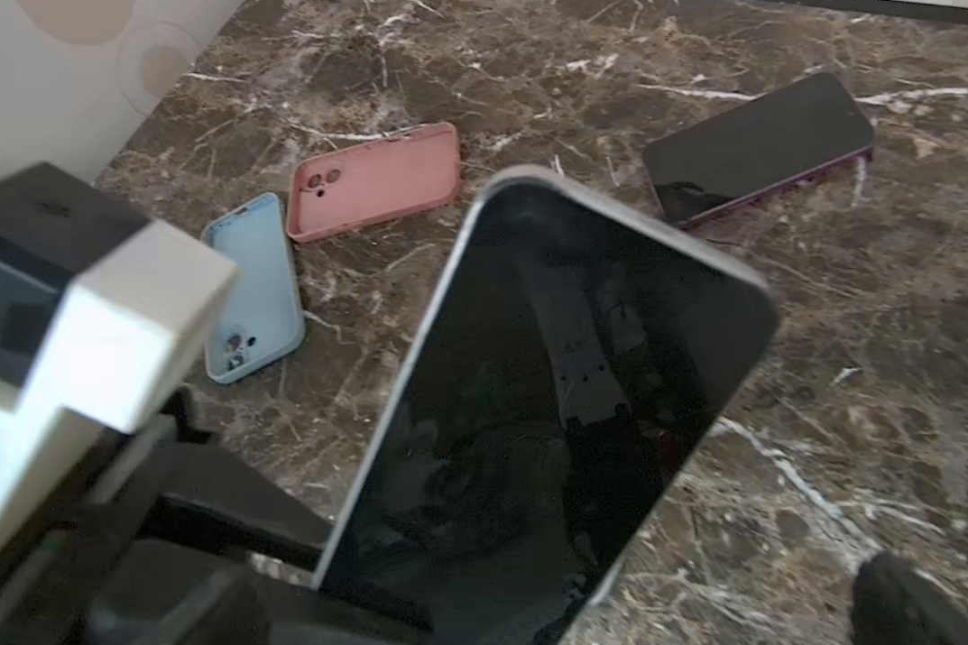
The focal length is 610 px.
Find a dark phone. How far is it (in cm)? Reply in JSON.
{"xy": [754, 148], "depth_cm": 41.4}
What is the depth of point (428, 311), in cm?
12.8
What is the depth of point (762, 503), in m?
0.320
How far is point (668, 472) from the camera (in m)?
0.146
